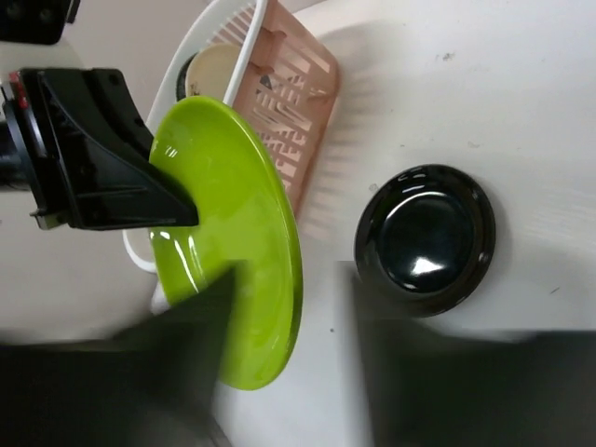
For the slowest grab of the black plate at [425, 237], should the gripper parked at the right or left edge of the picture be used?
Left.
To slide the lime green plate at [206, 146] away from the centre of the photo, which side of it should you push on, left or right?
Right.
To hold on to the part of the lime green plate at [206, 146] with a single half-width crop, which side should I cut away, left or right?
Right.
